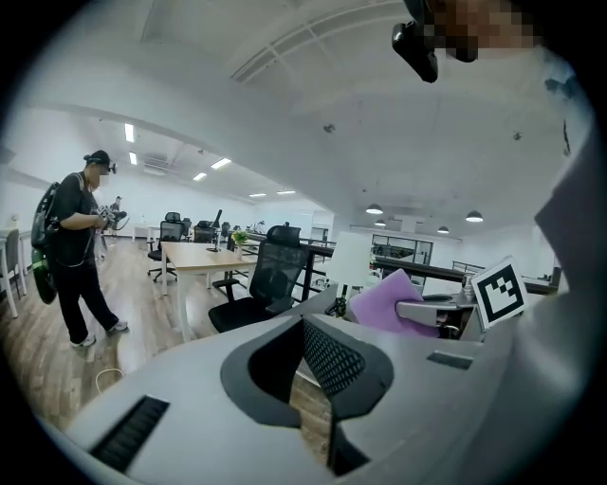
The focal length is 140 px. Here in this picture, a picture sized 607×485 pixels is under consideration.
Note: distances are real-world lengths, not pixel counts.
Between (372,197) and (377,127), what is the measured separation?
3347 millimetres

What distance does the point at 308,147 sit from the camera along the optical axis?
9.777ft

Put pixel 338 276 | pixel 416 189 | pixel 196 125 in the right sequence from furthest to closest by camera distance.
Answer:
pixel 416 189
pixel 196 125
pixel 338 276

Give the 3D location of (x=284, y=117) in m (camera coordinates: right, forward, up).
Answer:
(-0.366, 2.236, 2.415)

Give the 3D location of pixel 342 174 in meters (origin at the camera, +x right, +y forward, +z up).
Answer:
(1.274, 4.256, 2.187)

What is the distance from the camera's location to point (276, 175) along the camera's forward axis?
8.723 ft

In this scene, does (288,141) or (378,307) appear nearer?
(378,307)

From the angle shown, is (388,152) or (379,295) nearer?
(379,295)

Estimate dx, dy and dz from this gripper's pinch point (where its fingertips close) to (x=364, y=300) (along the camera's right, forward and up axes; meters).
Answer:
(0.103, 0.127, -0.052)

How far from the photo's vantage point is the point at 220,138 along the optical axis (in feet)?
5.29

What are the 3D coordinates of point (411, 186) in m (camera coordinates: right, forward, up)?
(3.490, 3.815, 1.836)

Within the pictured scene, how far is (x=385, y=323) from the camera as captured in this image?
213 millimetres

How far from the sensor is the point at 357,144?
2881 mm

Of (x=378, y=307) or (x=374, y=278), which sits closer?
(x=378, y=307)

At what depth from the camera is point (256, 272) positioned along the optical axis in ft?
4.19

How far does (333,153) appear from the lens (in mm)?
3388

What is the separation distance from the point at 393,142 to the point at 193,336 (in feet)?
15.27

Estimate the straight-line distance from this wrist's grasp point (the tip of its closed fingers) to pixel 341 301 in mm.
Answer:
460

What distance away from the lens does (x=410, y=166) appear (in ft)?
9.95

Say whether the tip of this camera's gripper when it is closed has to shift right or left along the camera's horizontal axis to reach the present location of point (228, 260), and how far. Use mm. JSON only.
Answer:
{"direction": "left", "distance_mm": 747}

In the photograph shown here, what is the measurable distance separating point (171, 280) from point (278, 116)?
11.533 ft

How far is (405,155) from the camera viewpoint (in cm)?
275.6

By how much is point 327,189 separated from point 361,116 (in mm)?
2306

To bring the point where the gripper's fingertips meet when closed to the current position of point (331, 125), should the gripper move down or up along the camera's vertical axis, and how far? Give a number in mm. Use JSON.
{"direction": "up", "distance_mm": 1902}

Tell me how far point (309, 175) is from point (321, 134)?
40.52 inches

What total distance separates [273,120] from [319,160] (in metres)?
1.60

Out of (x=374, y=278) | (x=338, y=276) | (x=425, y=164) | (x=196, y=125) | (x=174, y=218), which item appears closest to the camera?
(x=338, y=276)
